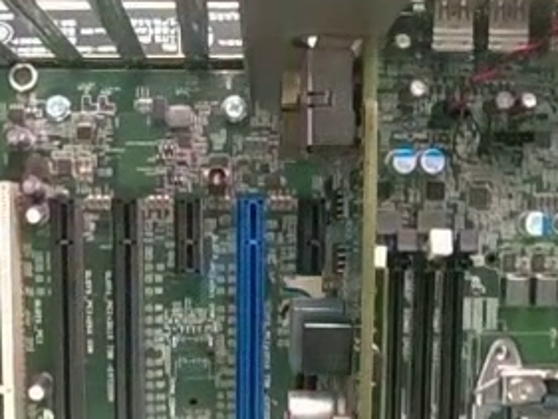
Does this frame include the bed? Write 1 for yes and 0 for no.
0

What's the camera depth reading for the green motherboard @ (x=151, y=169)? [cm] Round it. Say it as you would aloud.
twenty-six centimetres

